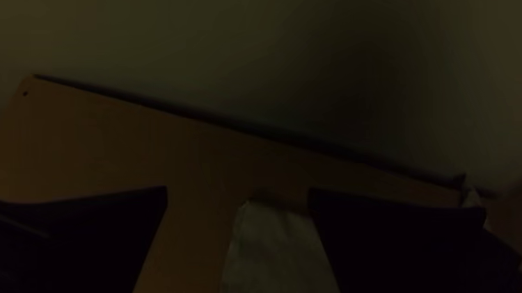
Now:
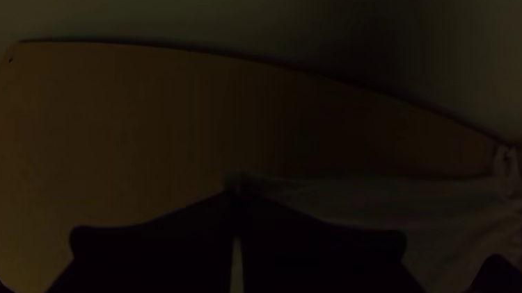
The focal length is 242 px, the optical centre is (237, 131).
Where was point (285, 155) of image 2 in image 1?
[268, 214]
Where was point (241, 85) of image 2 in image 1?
[236, 153]
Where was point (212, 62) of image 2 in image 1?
[213, 131]
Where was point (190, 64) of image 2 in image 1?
[194, 132]
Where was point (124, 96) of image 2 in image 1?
[137, 154]
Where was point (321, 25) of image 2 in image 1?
[307, 107]
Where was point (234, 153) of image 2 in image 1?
[228, 211]
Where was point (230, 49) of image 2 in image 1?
[228, 119]
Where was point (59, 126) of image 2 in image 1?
[76, 170]
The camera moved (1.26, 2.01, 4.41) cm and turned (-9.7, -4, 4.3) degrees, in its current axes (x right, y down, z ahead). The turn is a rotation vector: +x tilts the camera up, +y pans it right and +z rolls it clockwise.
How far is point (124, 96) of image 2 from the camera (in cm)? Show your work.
In image 1: (137, 154)
Lens distortion: too large to triangulate
Depth by eye ≈ 18.5 cm
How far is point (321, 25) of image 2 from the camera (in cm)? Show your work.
In image 1: (307, 107)
Lens distortion: too large to triangulate
Depth by eye ≈ 18.2 cm
